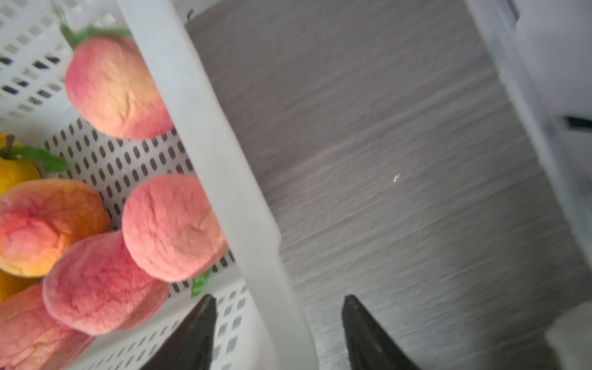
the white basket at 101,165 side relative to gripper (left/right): Left.
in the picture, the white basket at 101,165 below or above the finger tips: Above.
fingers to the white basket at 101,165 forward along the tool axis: 10.9 centimeters.
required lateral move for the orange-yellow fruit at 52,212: Left.
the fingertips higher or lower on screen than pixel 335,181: Lower.
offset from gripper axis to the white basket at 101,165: 16.5 centimeters left, 2.2 centimeters up.
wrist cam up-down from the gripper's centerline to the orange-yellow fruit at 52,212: 0.7 centimeters up.
